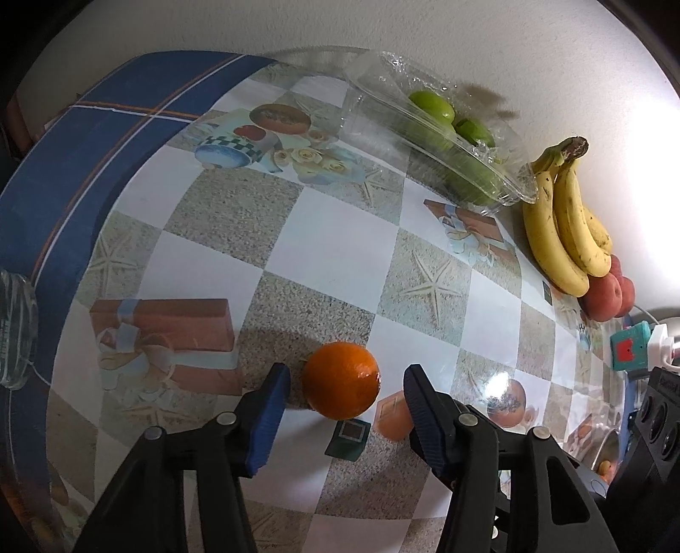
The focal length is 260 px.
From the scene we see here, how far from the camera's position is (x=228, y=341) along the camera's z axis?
121mm

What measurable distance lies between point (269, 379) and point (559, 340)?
0.27 metres

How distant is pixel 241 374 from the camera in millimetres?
119

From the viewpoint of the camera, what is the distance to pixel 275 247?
0.450 feet

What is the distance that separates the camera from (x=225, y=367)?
0.12m

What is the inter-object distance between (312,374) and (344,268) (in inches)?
2.58

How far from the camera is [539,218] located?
0.19m

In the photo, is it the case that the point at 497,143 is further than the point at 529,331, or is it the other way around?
the point at 497,143

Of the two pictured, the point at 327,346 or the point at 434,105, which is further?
the point at 434,105

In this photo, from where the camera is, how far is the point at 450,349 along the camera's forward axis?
15.8 cm

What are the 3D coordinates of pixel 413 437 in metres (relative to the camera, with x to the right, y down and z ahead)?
(0.041, 0.082, 0.136)

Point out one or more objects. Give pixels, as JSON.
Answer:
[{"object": "bowl", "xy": [604, 447]}, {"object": "bananas", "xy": [565, 238]}, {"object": "apples", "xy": [608, 294]}]

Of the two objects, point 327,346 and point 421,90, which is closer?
point 327,346

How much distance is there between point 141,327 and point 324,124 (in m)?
0.20

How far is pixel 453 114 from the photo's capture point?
203mm

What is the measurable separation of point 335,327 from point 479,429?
8.9cm

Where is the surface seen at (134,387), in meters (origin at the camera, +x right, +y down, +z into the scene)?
(-0.110, 0.046, 0.098)

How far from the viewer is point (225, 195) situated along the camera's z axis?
135 mm
